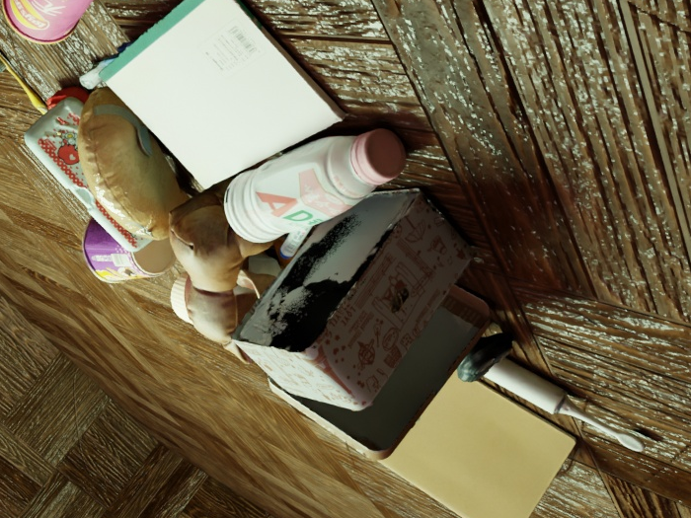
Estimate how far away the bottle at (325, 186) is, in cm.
76.0
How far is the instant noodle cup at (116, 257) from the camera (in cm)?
123.5
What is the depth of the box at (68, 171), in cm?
107.5
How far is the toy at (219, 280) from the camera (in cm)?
97.7
